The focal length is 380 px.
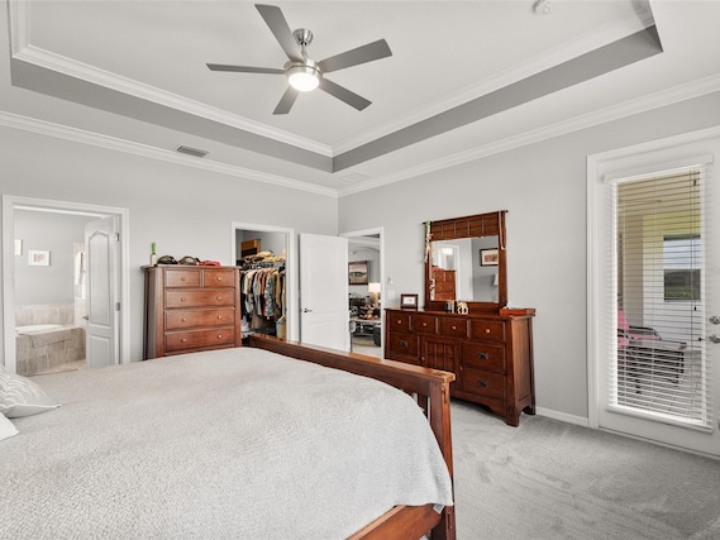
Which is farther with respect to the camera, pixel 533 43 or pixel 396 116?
pixel 396 116

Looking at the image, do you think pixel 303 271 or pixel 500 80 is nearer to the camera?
pixel 500 80

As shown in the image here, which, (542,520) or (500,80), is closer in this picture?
(542,520)

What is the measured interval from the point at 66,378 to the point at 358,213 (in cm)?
399

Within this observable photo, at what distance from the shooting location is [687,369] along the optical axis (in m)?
2.84

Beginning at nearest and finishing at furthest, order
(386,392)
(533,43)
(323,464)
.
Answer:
(323,464)
(386,392)
(533,43)

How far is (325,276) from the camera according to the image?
519 centimetres

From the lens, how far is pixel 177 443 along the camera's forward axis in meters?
1.20

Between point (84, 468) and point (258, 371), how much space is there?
1124mm

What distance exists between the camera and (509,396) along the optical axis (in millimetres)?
3355

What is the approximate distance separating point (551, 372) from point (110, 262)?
14.5 feet

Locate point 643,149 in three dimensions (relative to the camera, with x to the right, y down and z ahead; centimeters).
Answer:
(224, -95, 304)

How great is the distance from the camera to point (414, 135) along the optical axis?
3814 mm

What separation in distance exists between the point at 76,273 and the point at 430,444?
22.0 ft

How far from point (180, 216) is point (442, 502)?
372cm

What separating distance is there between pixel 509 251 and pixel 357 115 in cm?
203

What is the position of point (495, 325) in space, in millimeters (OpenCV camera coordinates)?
(1233, 508, 3469)

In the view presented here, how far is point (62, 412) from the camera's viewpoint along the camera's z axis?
4.87 ft

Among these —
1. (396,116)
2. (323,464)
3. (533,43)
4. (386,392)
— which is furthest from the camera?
(396,116)

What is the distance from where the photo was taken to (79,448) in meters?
1.15

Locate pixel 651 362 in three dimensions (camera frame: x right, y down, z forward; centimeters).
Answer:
(227, 72, 301)

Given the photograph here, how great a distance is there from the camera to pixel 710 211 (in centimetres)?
275

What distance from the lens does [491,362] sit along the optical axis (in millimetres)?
3492
